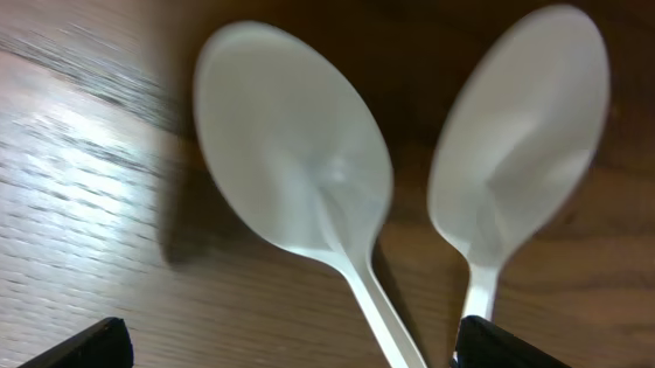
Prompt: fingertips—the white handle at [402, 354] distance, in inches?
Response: Approx. 2.3 in

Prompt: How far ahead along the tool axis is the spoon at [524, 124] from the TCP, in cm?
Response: Approx. 1.9 cm

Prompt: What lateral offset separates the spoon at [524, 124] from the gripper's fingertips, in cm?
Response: Right by 5.7 cm

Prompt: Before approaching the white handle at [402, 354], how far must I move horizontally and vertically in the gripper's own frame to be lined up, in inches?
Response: Right by 1.6 in and down by 1.2 in

